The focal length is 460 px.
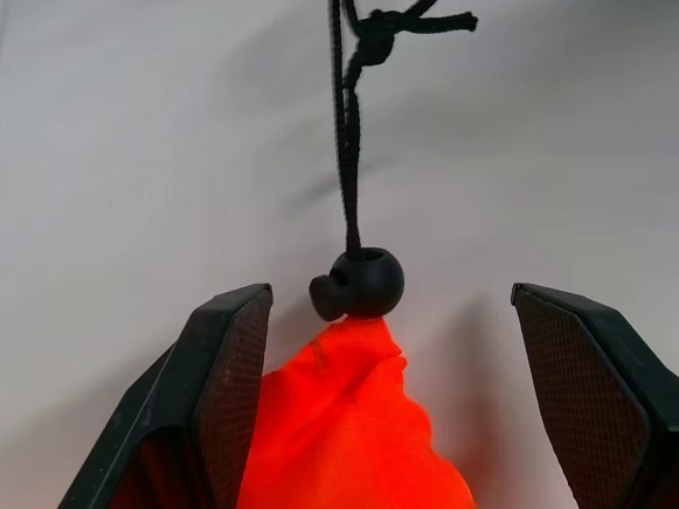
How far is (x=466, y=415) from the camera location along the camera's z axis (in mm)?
104

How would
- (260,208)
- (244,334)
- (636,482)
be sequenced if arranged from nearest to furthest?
(636,482) < (244,334) < (260,208)

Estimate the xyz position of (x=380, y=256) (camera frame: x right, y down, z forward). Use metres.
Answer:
(0.010, 0.000, 0.107)

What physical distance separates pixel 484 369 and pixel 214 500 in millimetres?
70

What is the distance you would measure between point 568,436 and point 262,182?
115 millimetres

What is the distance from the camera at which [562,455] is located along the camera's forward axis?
0.08 m

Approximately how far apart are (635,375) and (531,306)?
0.113 ft

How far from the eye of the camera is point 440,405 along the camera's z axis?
0.355 ft

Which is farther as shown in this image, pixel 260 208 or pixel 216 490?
pixel 260 208

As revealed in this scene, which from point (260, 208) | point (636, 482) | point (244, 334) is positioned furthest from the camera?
point (260, 208)

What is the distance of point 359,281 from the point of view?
103 mm

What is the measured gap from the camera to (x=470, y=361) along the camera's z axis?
4.36 inches

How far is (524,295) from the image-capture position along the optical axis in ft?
0.33

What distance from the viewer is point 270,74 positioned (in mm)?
177

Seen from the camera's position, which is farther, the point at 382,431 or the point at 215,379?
the point at 382,431

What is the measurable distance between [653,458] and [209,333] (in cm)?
6.4

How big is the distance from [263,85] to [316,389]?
12.0 cm

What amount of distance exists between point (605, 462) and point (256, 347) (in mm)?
63

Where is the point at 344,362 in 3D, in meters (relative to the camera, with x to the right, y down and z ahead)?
(0.001, 0.025, 0.108)

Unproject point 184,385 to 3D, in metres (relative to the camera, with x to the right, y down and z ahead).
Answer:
(-0.021, 0.018, 0.063)

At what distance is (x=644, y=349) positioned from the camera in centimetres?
6.7

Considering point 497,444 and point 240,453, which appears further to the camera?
point 497,444

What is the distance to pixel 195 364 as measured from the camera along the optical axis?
6.6 cm
